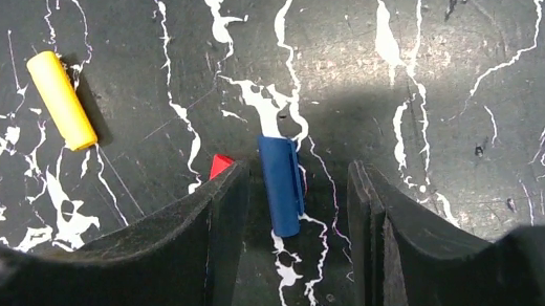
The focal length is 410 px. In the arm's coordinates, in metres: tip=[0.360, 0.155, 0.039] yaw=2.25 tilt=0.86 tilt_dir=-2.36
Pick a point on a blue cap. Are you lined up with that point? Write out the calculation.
Blue cap: pixel (276, 152)
Spot straight below the gripper: (306, 160)
Error right in the image ~ -0.010 m
Error up in the image ~ 0.005 m
Image right, in the arm's axes = (cos(yaw), sin(yaw)) = (cos(2.25), sin(2.25)) = (-0.628, 0.778)
Image up, in the arm's axes = (-sin(yaw), cos(yaw)) = (-0.778, -0.628)
Move = error right * image right + error up * image up = -0.010 * (-0.628, 0.778) + 0.005 * (-0.778, -0.628) = (0.002, -0.011) m
Goal = tip + move = (0.360, 0.155) + (0.002, -0.011) = (0.362, 0.144) m
Length of the move = sqrt(0.002**2 + (-0.011)**2) = 0.011 m
Lined up (within 0.02 m)? 0.011 < 0.02, so yes
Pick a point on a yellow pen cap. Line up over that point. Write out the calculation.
Yellow pen cap: pixel (52, 84)
Spot straight below the gripper: (306, 160)
Error right in the image ~ -0.104 m
Error up in the image ~ 0.031 m
Image right, in the arm's axes = (cos(yaw), sin(yaw)) = (cos(2.25), sin(2.25)) = (-0.628, 0.778)
Image up, in the arm's axes = (-sin(yaw), cos(yaw)) = (-0.778, -0.628)
Move = error right * image right + error up * image up = -0.104 * (-0.628, 0.778) + 0.031 * (-0.778, -0.628) = (0.041, -0.100) m
Goal = tip + move = (0.360, 0.155) + (0.041, -0.100) = (0.401, 0.055) m
Length of the move = sqrt(0.041**2 + (-0.100)**2) = 0.108 m
Lined up to begin with (within 0.02 m)? 0.108 >= 0.02, so no
